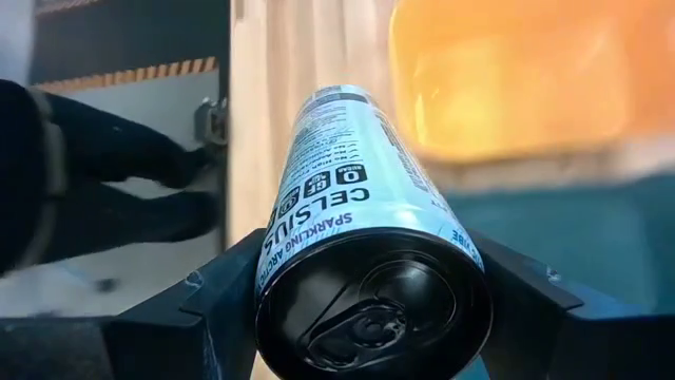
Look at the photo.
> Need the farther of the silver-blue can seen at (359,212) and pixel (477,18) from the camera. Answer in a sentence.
Of the silver-blue can seen at (359,212) and pixel (477,18), the more remote from the camera is pixel (477,18).
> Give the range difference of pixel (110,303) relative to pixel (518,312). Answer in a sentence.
The depth of pixel (110,303) exceeds that of pixel (518,312) by 140.9 cm.
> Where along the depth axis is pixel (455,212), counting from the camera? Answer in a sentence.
The camera is separated from pixel (455,212) by 42.2 cm.
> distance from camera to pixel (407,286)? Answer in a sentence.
The distance from the camera to pixel (407,286) comes out to 6.9 cm.
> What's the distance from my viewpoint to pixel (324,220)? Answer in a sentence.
The distance from the camera to pixel (324,220) is 6.9 cm.
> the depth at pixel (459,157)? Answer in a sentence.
In camera coordinates, pixel (459,157) has a depth of 42.6 cm.
